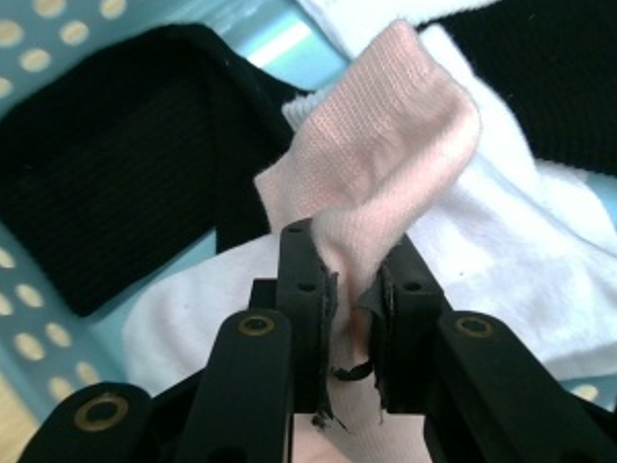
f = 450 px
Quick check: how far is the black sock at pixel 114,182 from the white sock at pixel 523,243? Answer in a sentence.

I'd say 13.4 centimeters.

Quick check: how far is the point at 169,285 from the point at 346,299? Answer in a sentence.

I'd say 7.9 centimeters.

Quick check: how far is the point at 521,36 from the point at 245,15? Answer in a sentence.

I'd say 9.8 centimeters.

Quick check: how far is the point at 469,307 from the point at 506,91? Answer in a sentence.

I'd say 7.3 centimeters.

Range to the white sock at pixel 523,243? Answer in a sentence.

Its depth is about 13.3 centimeters.

